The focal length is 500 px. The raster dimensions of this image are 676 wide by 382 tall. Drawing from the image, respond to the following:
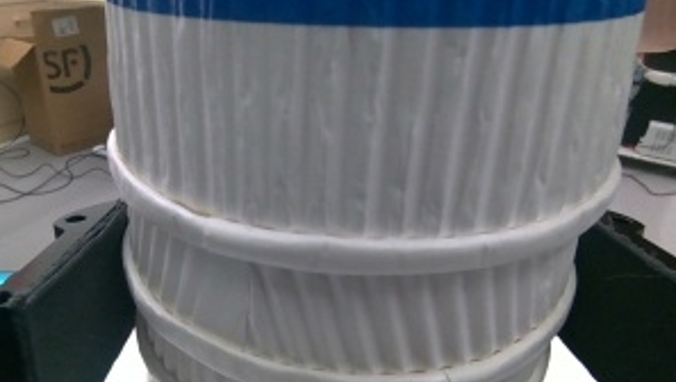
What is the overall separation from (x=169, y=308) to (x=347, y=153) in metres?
0.031

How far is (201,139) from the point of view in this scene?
1.86 inches

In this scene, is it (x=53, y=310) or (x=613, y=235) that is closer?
(x=53, y=310)

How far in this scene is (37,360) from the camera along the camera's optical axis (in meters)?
0.059

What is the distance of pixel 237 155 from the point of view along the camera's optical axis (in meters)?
0.046

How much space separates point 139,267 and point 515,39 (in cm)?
5.1

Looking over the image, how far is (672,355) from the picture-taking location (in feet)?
0.236

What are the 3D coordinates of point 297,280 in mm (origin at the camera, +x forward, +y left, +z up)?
(49, 4, -9)

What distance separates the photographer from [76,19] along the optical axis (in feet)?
7.134

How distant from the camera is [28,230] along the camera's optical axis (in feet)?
5.628

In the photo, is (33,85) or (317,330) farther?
(33,85)

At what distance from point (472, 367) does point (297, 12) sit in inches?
1.62

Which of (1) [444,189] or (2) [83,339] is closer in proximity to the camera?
(1) [444,189]

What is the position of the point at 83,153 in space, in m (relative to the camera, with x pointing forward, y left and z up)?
(2.350, 1.262, 0.187)

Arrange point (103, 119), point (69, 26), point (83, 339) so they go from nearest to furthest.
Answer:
point (83, 339), point (69, 26), point (103, 119)

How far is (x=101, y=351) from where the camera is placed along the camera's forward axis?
75mm

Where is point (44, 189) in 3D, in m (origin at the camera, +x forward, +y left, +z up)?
(1.996, 1.249, 0.007)

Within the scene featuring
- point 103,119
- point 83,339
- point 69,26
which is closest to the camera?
point 83,339

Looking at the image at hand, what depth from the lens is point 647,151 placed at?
2.492 meters

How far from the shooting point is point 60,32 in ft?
7.033

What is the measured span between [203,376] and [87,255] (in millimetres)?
28

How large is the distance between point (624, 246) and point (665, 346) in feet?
0.053
